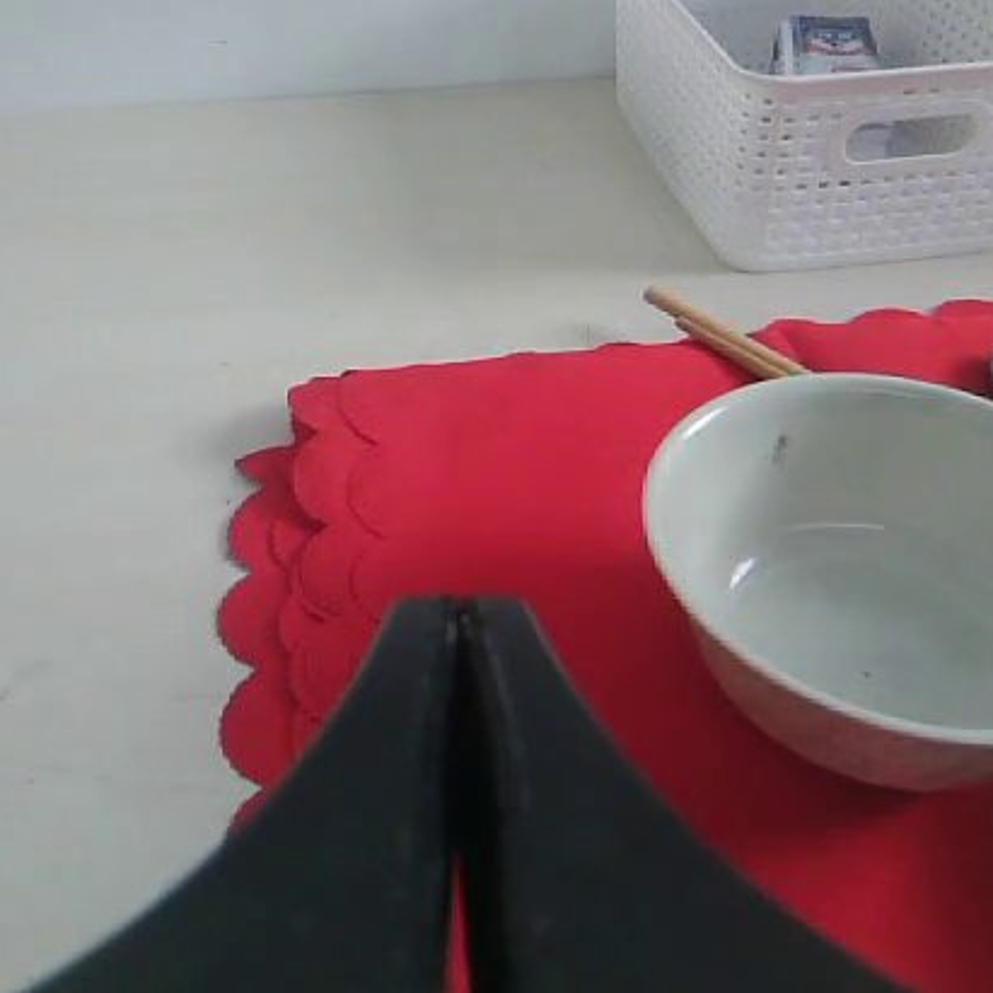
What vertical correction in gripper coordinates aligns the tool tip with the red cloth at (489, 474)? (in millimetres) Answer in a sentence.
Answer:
For the arm to point straight at the red cloth at (489, 474), its up/down shift in the gripper's frame is 98 mm down.
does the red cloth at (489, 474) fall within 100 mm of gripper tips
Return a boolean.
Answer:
false
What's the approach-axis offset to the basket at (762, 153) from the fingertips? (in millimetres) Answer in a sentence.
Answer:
The remaining forward travel before the fingers are even with the basket at (762, 153) is 366 mm.
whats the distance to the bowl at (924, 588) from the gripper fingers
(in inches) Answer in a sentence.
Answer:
From the fingertips, the distance to the bowl at (924, 588) comes to 10.5 in.
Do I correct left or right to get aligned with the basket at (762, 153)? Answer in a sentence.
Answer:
Measured against the claw, the basket at (762, 153) lies right.
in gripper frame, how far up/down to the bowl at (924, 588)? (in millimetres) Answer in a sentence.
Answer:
The TCP, moving up or down in the tool frame to center on the bowl at (924, 588), needs to go 110 mm down.
